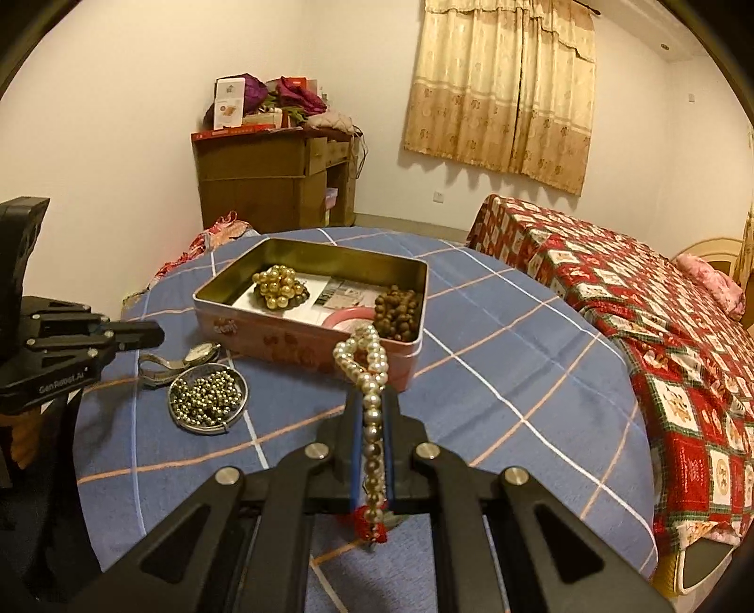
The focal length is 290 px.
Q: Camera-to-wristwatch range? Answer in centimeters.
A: around 21.2 cm
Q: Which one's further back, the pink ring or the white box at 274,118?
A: the white box
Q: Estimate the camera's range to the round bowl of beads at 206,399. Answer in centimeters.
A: around 18.0 cm
